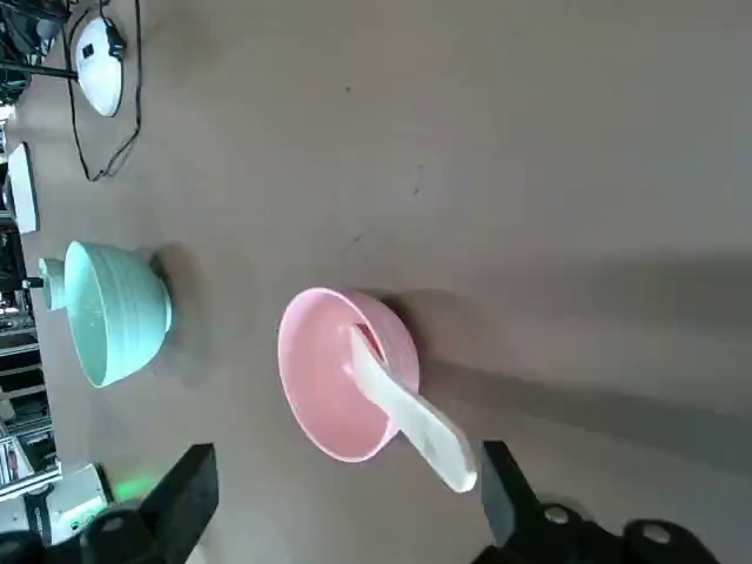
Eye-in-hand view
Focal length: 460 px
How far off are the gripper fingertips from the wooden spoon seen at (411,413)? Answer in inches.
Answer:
2.7in.
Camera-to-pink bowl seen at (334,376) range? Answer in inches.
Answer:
14.1in.
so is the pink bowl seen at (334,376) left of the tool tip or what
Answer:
Yes.
